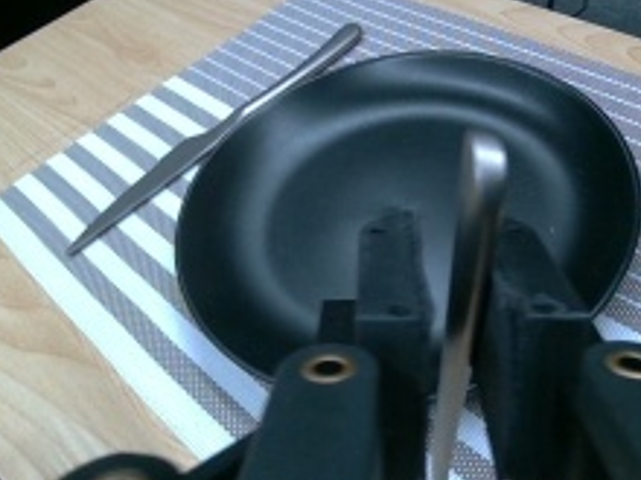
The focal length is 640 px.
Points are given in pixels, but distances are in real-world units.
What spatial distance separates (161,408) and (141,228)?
0.369 feet

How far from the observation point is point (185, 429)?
27.3 centimetres

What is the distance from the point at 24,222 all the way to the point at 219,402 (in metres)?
0.184

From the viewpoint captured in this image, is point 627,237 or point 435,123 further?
point 435,123

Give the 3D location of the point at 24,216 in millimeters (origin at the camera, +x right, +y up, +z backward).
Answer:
(-169, 14, -386)

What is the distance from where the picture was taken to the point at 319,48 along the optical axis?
430 millimetres

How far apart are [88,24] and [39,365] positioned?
31.8cm

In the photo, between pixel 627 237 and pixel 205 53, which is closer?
pixel 627 237

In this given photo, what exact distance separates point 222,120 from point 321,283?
0.157 m

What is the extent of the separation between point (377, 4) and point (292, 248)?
22.8 centimetres

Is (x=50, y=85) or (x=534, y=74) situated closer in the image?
(x=534, y=74)

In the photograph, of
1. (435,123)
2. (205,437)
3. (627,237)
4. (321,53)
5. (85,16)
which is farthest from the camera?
(85,16)

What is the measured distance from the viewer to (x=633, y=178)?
260 millimetres

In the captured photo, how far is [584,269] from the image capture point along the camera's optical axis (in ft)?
0.827

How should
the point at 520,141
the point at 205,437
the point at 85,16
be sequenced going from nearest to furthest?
the point at 205,437
the point at 520,141
the point at 85,16

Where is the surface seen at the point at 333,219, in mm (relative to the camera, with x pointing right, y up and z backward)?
(7, 10, -315)

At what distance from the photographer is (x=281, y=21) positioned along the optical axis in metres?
0.460

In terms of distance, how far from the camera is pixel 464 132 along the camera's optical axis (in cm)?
32.7

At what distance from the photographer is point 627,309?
25.4cm

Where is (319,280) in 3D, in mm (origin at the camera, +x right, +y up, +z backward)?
(0, -18, -293)

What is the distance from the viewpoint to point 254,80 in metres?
0.421

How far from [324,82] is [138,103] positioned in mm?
146

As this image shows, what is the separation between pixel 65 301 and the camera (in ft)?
1.102
